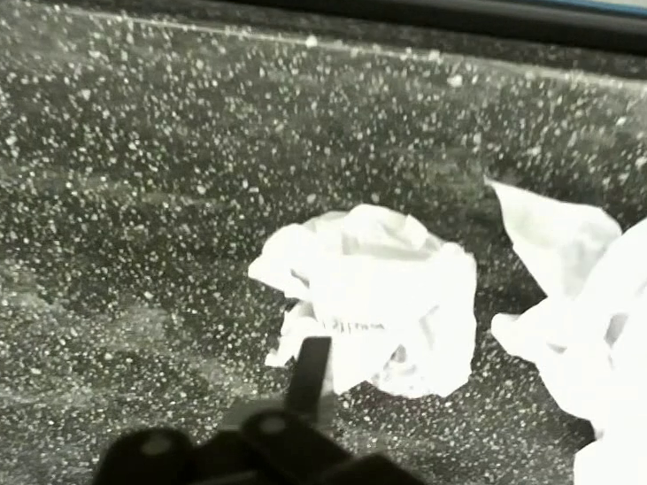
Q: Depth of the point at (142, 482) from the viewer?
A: 100mm
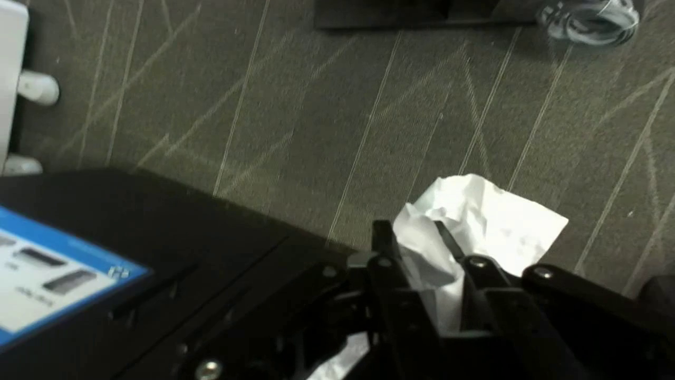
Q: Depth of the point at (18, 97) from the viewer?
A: 1032mm
